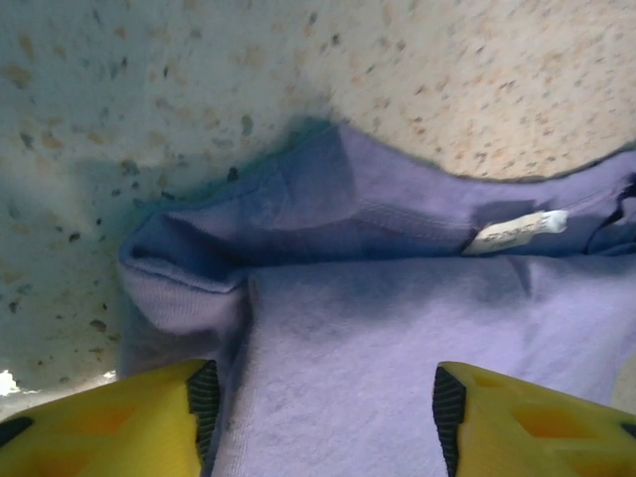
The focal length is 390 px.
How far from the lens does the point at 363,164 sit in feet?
0.36

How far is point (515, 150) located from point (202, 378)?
0.430 ft

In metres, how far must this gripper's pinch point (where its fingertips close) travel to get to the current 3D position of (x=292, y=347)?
0.01

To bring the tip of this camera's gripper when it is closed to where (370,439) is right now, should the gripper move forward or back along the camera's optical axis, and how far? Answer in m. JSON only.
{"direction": "forward", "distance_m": 0.031}

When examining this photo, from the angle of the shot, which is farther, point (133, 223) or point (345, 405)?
point (345, 405)

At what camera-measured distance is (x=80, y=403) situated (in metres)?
0.07

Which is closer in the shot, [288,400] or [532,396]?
[532,396]

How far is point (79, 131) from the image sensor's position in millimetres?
72

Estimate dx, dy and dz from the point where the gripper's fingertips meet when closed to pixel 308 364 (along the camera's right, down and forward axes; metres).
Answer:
(-0.004, -0.003, 0.001)

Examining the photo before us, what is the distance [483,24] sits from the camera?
0.11 metres

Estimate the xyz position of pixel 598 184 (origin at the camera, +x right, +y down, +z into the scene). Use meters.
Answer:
(0.136, -0.026, 0.185)

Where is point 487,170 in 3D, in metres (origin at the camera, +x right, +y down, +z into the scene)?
(0.061, -0.024, 0.138)

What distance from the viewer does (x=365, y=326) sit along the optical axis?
101 mm

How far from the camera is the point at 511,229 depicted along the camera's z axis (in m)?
0.16

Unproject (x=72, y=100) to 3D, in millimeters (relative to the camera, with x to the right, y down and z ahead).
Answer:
(-45, -25, 70)

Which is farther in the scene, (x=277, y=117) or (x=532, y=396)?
(x=277, y=117)

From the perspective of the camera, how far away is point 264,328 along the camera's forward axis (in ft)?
0.28

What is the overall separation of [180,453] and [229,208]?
0.05 metres

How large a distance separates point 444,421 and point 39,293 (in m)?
0.09

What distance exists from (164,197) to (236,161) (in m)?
0.02

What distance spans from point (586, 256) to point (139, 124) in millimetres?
205

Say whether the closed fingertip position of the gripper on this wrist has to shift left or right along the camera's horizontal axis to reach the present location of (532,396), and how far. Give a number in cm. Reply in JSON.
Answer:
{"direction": "right", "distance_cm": 3.8}

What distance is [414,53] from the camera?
0.343 ft

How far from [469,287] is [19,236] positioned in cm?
11.9

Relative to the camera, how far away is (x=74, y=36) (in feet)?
0.22
